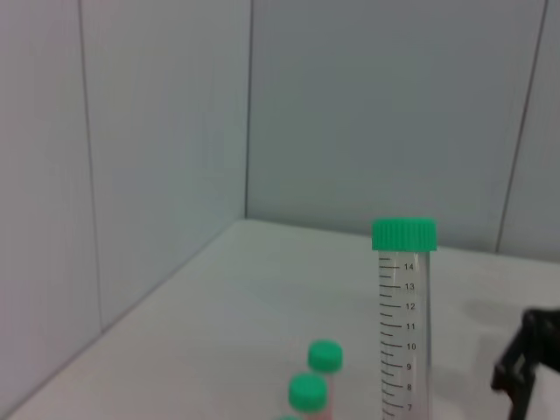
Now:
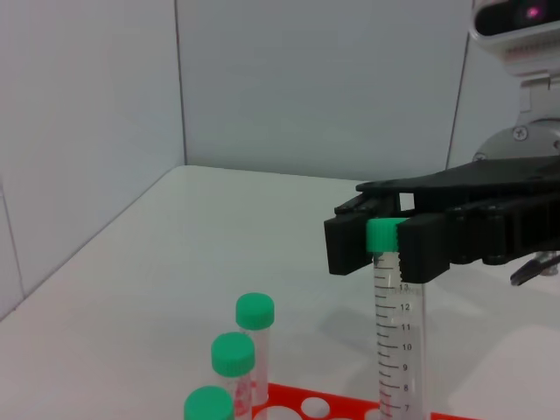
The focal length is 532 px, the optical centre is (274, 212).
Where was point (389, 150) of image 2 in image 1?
[443, 214]
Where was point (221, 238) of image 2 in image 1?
[280, 289]
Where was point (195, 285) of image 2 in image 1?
[256, 332]
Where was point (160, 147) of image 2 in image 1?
[225, 200]
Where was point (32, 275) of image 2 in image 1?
[111, 312]
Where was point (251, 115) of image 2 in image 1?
[310, 174]
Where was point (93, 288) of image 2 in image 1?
[163, 328]
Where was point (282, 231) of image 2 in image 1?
[337, 286]
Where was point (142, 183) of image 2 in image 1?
[207, 233]
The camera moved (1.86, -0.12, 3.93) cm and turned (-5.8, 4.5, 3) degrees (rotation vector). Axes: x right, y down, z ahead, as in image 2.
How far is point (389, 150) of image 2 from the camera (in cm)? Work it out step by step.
Match in image 1: (443, 214)
Lens distortion: small
Corrected for the turn = (443, 214) rotated by (5.8, -4.5, -3) degrees = (397, 153)
Shift in x = 397 − 389 = 8 px, too small to triangulate
Estimated depth ≈ 70.5 cm
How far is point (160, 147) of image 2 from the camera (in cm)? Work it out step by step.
Match in image 1: (225, 200)
Lens distortion: small
Corrected for the turn = (225, 200) rotated by (5.8, -4.5, -3) degrees = (180, 149)
Shift in x = 180 − 160 = 20 px
Pixels from centre = 180 − 274 = -94 px
Depth = (focal length × move right − pixels from centre × move ahead) / shift = (532 × 1.86 − (-94) × 3.93) / 20 = (989.52 − (-369.42)) / 20 = 1358.94 / 20 = 67.9 cm
